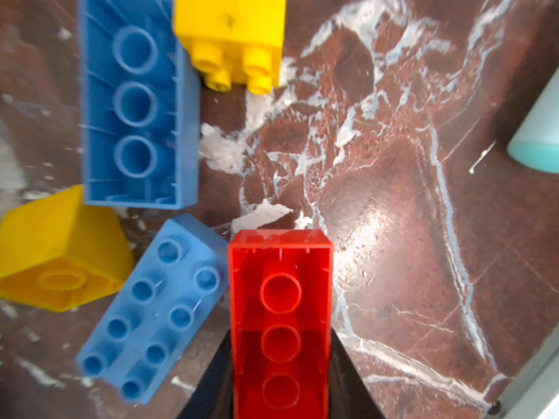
**From where this photo was taken, how far away is the blue brick at (136,105)? Round it.**
Looks like 8 cm.

**the depth at the surface at (122,338)? Round it.**
That's 9 cm.

**distance camera the tabletop at (412,261)
Round it.**
11 cm, roughly.

**Can you tell how far the surface at (424,274) is from the camera? Round it.**
11 cm or so.

**Less than 24 cm from the camera: is that where the surface at (466,163) is?**
Yes

**whether the surface at (28,39) is farther from the viewer than the surface at (543,330)**
No

**From this vantage point, how far off is the surface at (460,198)? Round it.**
It's roughly 11 cm from the lens.

**what depth is the surface at (451,144) at
Round it.**
I'd say 11 cm.

